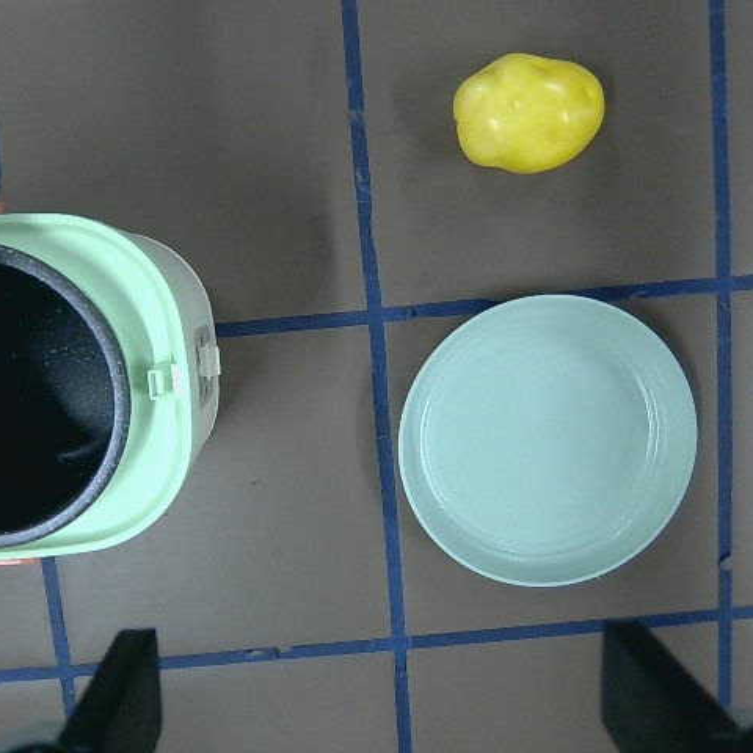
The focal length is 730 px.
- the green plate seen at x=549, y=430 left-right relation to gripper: right
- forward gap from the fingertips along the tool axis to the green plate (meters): 0.346
